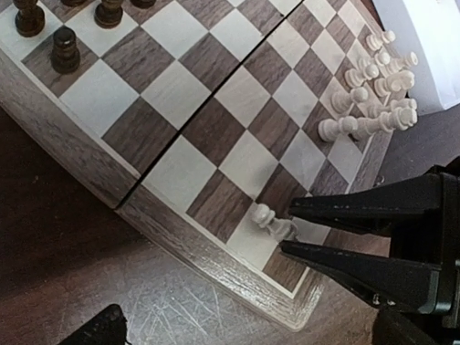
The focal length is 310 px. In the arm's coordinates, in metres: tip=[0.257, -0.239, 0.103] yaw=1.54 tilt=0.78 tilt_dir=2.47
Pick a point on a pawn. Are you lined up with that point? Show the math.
Pawn: at (108, 12)
Where the gripper would land if lowered straight down: (171, 278)
Error right in the image: about -0.055 m
Error up in the image: about 0.137 m
Image right, in the arm's axes = (cos(yaw), sin(yaw)) = (cos(1.54), sin(1.54)) = (0.031, 1.000)
Image up, in the arm's axes = (-sin(yaw), cos(yaw)) = (-1.000, 0.031)
Move = error right * image right + error up * image up = -0.055 * (0.031, 1.000) + 0.137 * (-1.000, 0.031) = (-0.139, -0.051) m
Target = tip + move = (0.257, -0.239) + (-0.139, -0.051) = (0.118, -0.290) m
Distance to move = sqrt((-0.139)^2 + (-0.051)^2) = 0.148 m
Lined up (within 0.02 m)? 0.148 >= 0.02, so no
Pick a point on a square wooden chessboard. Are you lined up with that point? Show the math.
Square wooden chessboard: at (189, 112)
Where the gripper would land if lowered straight down: (171, 278)
Error right in the image: about -0.001 m
Error up in the image: about 0.094 m
Image right, in the arm's axes = (cos(yaw), sin(yaw)) = (cos(1.54), sin(1.54)) = (0.031, 1.000)
Image up, in the arm's axes = (-sin(yaw), cos(yaw)) = (-1.000, 0.031)
Move = error right * image right + error up * image up = -0.001 * (0.031, 1.000) + 0.094 * (-1.000, 0.031) = (-0.094, 0.002) m
Target = tip + move = (0.257, -0.239) + (-0.094, 0.002) = (0.163, -0.237) m
Distance to move = sqrt((-0.094)^2 + 0.002^2) = 0.094 m
Lined up (within 0.02 m)? 0.094 >= 0.02, so no
